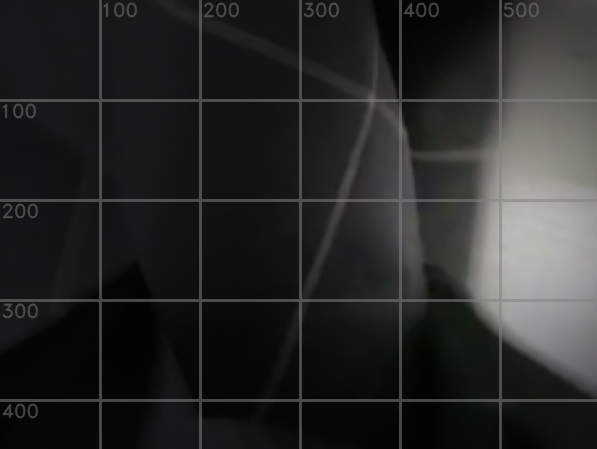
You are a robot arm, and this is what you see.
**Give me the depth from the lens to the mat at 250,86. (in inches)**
5 inches

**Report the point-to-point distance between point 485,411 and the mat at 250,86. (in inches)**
2 inches

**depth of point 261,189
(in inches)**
5 inches

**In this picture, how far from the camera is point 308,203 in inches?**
5 inches

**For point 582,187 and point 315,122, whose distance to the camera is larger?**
Point 582,187

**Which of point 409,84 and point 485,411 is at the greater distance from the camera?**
Point 409,84

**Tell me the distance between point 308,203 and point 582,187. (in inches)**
3 inches

